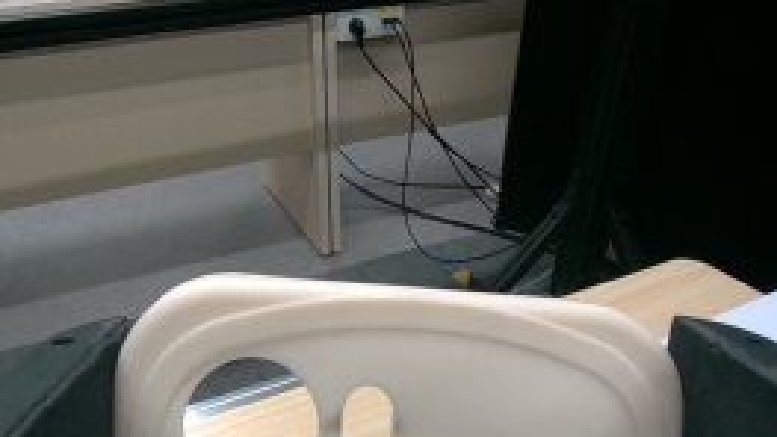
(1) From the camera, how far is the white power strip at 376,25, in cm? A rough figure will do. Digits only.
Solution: 149
